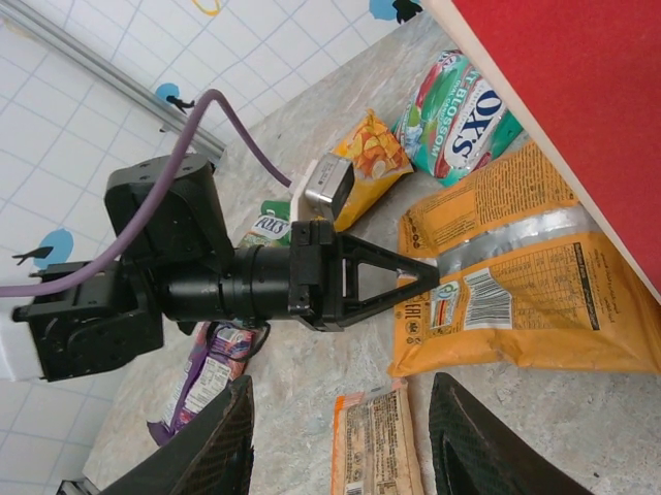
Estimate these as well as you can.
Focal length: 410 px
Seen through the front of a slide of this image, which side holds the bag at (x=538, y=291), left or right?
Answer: Right
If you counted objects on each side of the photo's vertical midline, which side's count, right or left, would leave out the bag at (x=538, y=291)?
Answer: Left
